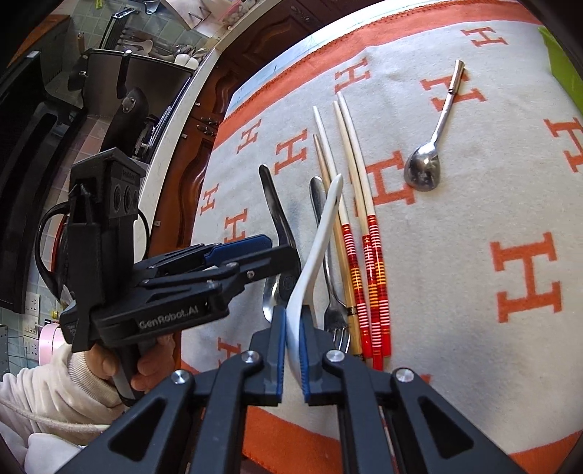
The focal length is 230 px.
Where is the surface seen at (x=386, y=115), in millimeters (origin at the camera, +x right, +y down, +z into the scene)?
(79, -103, 159)

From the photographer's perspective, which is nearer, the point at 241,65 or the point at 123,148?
the point at 123,148

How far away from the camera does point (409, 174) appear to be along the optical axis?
134mm

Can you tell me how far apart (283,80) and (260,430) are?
456mm

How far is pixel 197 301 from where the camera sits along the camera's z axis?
0.11 metres

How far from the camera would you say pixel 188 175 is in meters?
0.48

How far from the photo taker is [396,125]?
151 millimetres

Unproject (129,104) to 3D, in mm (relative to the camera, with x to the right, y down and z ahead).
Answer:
(-481, -411, 466)

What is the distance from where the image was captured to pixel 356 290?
0.14 metres

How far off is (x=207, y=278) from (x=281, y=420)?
138mm

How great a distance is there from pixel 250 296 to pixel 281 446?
15.1 cm

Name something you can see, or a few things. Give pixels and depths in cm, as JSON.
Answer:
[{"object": "chopsticks", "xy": [368, 257], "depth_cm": 13.9}, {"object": "white ceramic spoon", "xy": [316, 253], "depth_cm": 13.7}]

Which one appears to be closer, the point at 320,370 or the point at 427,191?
the point at 320,370

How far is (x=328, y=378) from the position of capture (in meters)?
0.07

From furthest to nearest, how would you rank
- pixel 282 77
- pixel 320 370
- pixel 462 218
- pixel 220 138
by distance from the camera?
pixel 220 138
pixel 282 77
pixel 462 218
pixel 320 370

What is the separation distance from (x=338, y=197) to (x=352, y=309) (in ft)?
0.25

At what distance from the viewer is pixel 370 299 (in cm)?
13.0

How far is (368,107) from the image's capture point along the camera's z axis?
174 mm
